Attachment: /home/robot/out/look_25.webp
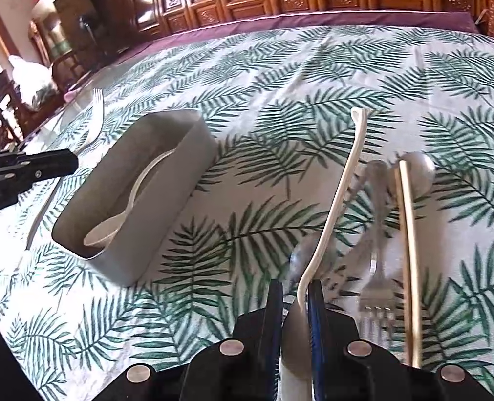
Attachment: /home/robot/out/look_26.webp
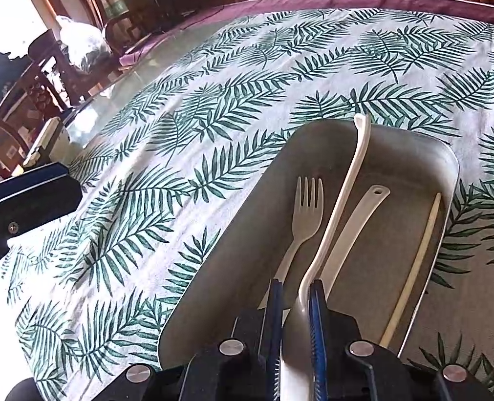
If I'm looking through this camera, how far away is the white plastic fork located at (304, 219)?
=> Around 0.227 meters
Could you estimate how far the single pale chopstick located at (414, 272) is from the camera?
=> Around 0.172 meters
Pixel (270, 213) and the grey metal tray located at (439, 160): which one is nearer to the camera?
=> The grey metal tray located at (439, 160)
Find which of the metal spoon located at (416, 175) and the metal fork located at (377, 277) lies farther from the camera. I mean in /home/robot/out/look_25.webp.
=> The metal spoon
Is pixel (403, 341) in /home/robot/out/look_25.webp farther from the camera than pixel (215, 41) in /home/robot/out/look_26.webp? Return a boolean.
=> False
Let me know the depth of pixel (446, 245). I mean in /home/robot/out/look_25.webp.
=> Around 0.196 meters
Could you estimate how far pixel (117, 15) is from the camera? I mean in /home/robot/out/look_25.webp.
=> Around 1.655 meters
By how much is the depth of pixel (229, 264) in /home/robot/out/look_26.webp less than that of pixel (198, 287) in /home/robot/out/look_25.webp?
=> 0.055 meters
